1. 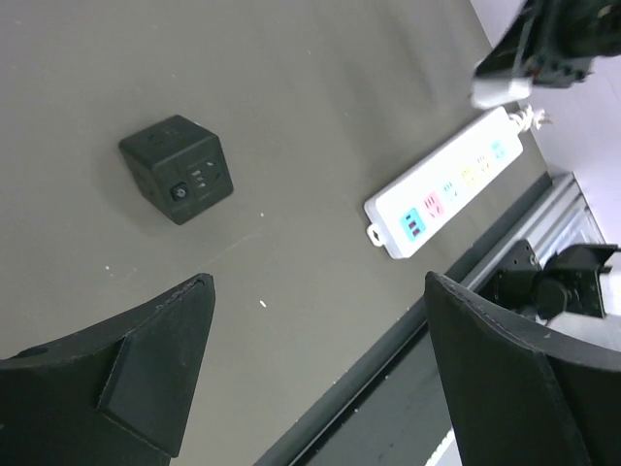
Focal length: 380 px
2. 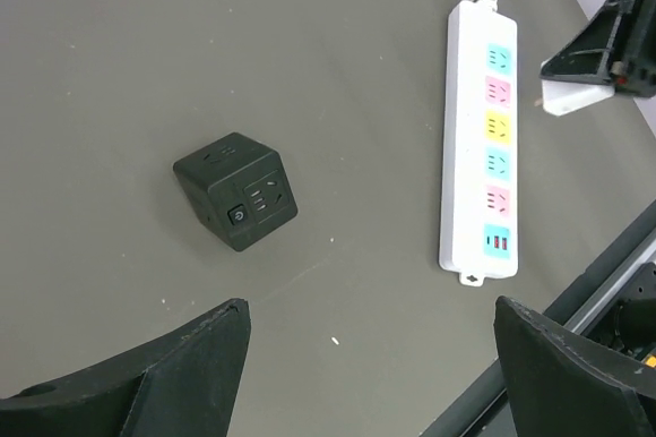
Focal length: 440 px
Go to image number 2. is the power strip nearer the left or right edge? right
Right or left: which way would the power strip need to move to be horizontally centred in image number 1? left
